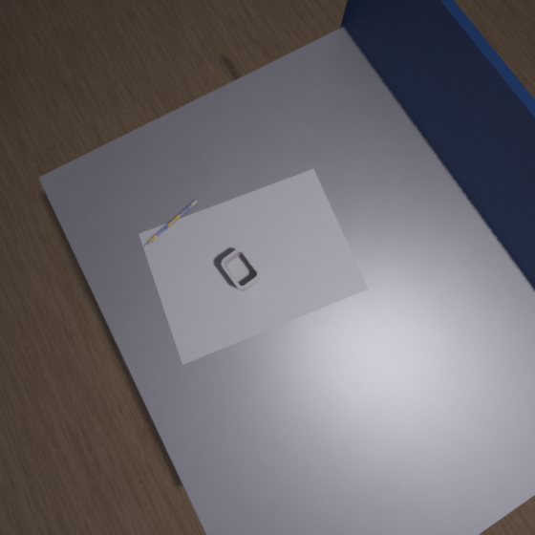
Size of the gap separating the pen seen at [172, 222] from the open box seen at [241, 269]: 140mm
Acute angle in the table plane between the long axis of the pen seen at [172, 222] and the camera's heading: 46°
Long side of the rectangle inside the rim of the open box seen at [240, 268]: 60mm
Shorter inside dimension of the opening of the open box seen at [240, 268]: 41mm
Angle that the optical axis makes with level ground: 81°
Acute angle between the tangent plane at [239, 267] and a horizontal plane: 0°
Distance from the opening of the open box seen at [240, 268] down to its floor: 32mm
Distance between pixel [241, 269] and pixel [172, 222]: 180mm
